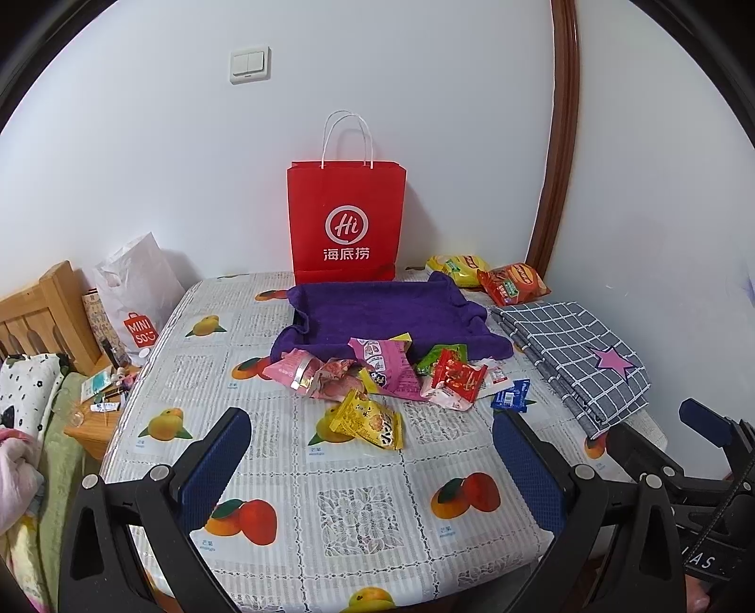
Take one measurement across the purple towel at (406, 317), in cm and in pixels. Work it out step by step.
Real size ≈ 35.0 cm
Edge pixels: (293, 322), (486, 315)
Apparent size = sqrt((486 - 293)^2 + (322 - 315)^2) = 193 px
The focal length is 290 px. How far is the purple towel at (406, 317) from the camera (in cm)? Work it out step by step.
Distance from the camera = focal length * real size / apparent size = 290 * 35.0 / 193 = 52.6 cm
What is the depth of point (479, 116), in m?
0.538
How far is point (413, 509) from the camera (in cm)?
26.1
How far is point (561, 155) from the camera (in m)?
0.581
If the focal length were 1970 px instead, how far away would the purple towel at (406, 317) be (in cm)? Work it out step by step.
Distance from the camera = focal length * real size / apparent size = 1970 * 35.0 / 193 = 357.3 cm
